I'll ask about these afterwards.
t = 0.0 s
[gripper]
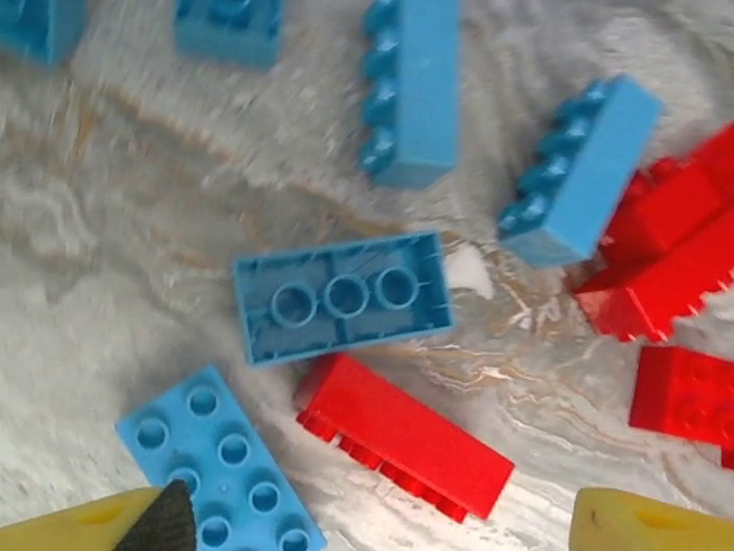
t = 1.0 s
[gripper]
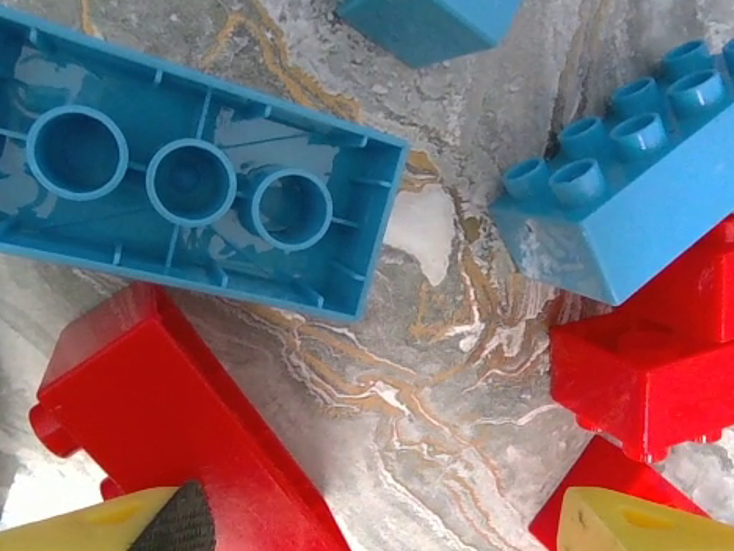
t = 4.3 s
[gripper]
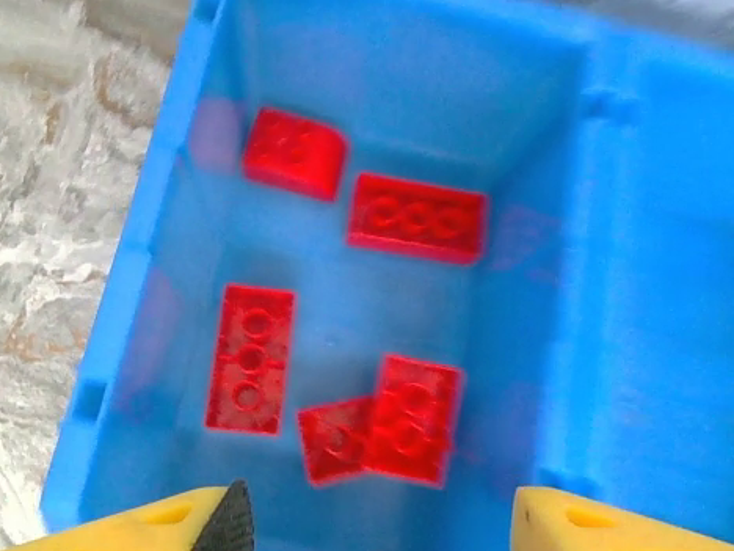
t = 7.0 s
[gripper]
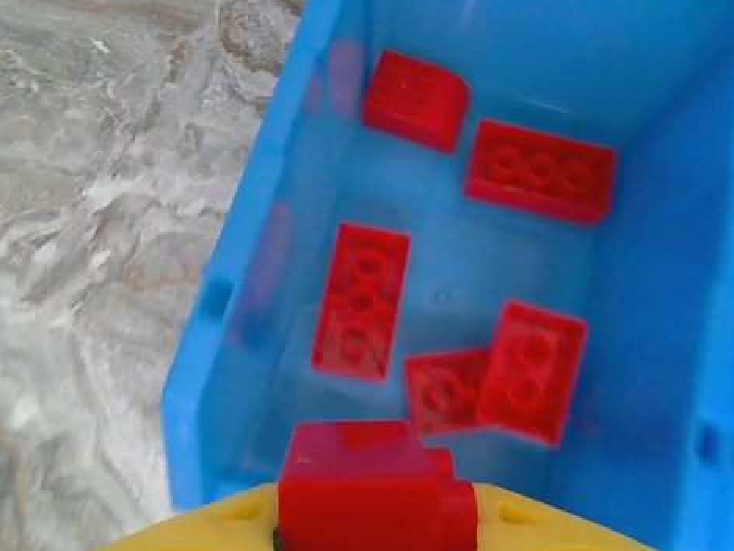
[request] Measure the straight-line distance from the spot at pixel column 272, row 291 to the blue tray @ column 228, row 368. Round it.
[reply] Approximately 4 centimetres.
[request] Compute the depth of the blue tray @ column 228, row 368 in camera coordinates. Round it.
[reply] Approximately 18 centimetres.
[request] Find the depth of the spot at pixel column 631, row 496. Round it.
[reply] Approximately 19 centimetres.
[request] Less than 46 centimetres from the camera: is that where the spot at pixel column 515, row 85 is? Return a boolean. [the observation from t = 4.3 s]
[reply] True
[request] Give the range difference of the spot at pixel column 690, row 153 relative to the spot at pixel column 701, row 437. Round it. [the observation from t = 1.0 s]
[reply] Approximately -2 centimetres.
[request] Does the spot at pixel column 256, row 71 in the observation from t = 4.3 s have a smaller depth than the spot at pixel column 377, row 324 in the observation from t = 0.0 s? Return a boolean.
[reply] False
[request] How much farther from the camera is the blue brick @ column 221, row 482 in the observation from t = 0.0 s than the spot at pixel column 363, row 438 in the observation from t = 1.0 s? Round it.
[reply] 4 centimetres.
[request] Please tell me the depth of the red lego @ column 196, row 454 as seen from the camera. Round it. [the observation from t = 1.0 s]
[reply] Approximately 9 centimetres.
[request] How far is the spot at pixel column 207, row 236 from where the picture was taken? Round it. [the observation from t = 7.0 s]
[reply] Approximately 29 centimetres.
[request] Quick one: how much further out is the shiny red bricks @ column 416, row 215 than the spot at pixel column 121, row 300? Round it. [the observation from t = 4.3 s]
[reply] Approximately 11 centimetres.
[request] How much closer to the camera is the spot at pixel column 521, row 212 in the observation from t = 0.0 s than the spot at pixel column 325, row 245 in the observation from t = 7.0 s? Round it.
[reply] 9 centimetres.
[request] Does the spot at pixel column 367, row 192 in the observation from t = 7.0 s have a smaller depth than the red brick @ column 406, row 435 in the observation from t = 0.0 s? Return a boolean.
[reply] False
